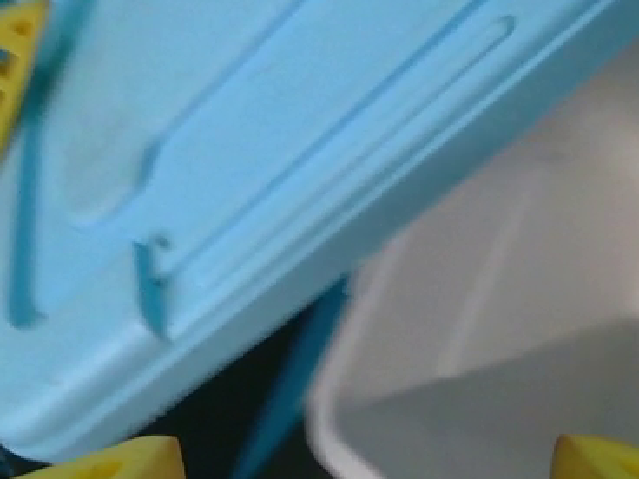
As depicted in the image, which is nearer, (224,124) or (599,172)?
(224,124)

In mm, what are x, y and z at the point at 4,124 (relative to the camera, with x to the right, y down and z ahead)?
(-100, -37, 220)

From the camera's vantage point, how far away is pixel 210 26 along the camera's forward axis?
164 mm

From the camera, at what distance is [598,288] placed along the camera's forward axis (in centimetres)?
38.9

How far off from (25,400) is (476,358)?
0.830ft

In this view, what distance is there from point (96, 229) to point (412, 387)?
215mm

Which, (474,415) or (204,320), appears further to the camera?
(474,415)

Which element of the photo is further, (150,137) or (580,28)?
(150,137)

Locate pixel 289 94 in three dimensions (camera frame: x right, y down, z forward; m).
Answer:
(-0.006, -0.029, 0.134)

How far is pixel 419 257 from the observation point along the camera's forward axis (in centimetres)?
33.4

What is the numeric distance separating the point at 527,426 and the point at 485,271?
0.322 ft

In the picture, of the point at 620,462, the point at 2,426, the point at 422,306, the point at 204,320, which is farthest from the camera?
the point at 422,306

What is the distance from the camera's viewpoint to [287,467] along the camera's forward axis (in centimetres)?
56.5

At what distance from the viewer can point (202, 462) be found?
2.183ft

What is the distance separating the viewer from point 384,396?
33.5 centimetres

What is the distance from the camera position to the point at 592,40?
101mm

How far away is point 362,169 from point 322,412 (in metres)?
0.228

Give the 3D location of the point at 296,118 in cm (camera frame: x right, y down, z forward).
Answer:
(-0.4, -2.3, 13.0)

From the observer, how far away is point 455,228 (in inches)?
13.40

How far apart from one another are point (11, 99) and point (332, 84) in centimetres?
14.0

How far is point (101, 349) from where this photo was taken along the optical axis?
5.43 inches

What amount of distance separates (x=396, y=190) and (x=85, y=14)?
16.1 centimetres

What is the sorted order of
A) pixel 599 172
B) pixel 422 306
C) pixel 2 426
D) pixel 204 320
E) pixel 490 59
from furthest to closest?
pixel 599 172, pixel 422 306, pixel 2 426, pixel 204 320, pixel 490 59
